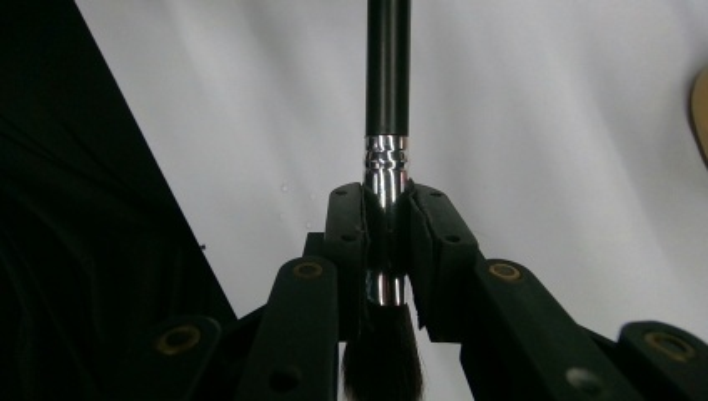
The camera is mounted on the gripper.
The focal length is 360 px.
estimated depth of the dark bristles seen at (x=379, y=370) (m) = 0.08
estimated depth of the handle seen at (x=388, y=69) (m) = 0.08
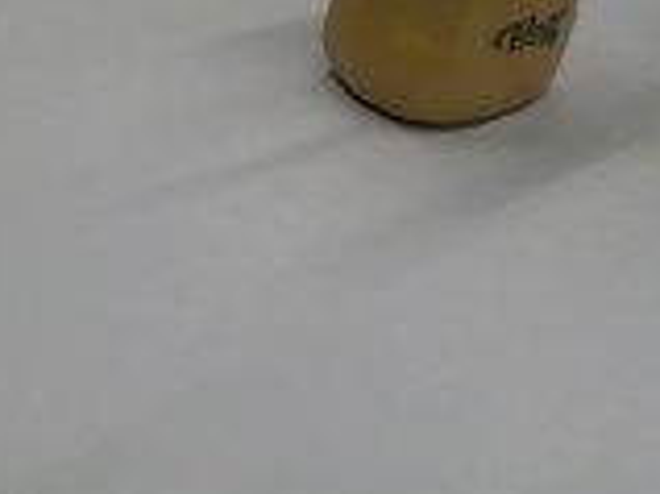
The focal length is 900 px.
estimated depth of pixel (x=246, y=413) (m) = 0.19
estimated depth of pixel (x=520, y=64) (m) = 0.29
